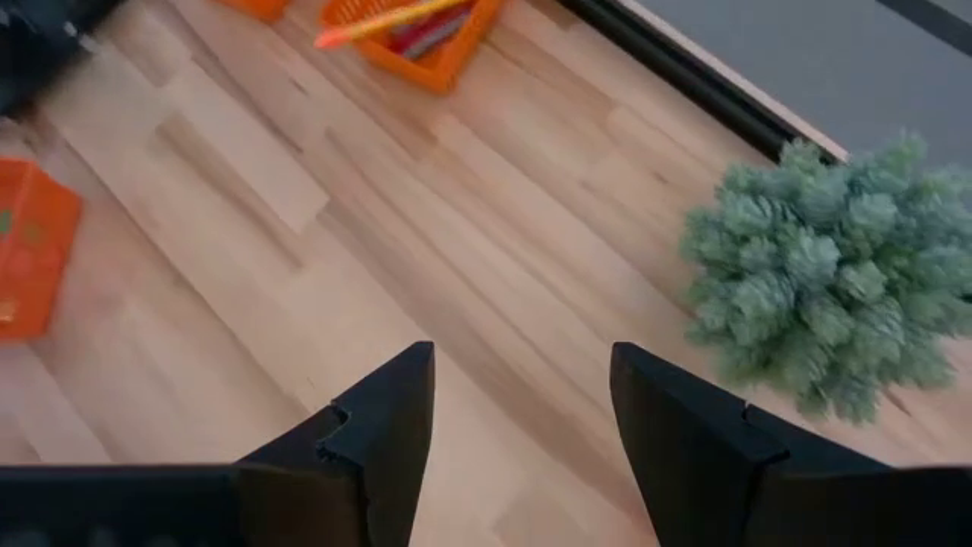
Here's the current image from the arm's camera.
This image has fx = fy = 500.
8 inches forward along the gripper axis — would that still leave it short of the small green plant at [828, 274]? No
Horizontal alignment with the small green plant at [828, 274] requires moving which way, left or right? right
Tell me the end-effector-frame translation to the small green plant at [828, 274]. 5.8 inches right, 0.9 inches down, 4.5 inches forward
